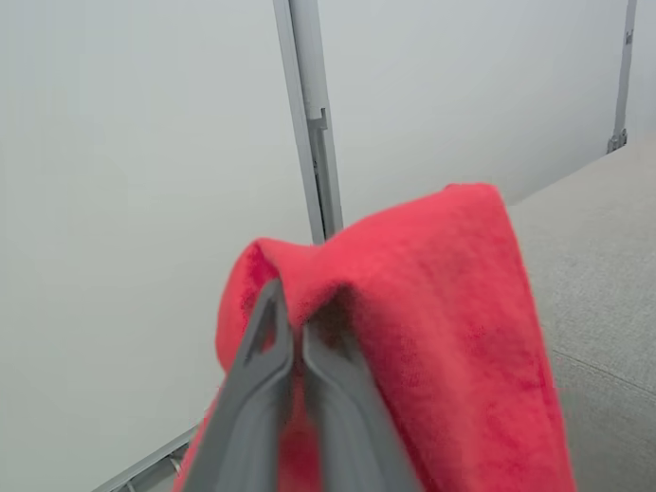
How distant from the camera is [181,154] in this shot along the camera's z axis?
24.29 inches

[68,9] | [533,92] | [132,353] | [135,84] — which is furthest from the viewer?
[533,92]

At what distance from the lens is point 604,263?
46.5cm

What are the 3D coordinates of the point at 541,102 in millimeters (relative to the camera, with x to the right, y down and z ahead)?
(515, -344, 1133)

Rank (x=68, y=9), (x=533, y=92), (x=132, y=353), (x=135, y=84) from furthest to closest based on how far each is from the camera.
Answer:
1. (x=533, y=92)
2. (x=132, y=353)
3. (x=135, y=84)
4. (x=68, y=9)

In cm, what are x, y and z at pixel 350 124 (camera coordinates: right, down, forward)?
(3.9, -20.4, 78.7)

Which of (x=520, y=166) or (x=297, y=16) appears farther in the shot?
(x=520, y=166)

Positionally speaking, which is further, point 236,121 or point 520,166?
point 520,166

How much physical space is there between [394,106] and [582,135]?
0.75 m

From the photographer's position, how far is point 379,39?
778 mm

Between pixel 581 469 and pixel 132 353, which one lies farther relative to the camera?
pixel 132 353

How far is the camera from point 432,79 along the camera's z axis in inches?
34.64

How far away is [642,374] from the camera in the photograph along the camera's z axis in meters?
0.36

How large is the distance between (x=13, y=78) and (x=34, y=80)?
2.0 cm

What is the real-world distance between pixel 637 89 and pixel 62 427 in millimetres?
1629

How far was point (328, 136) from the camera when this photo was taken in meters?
0.77

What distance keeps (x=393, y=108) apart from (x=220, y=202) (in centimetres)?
36.9

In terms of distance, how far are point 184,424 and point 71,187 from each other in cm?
40.3

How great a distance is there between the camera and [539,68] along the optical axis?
1.09 m

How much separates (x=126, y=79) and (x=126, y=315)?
1.001ft

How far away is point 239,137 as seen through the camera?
0.67 metres

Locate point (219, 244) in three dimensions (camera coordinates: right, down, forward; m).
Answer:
(-0.160, -0.002, 0.686)

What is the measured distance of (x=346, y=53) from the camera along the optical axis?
29.32 inches
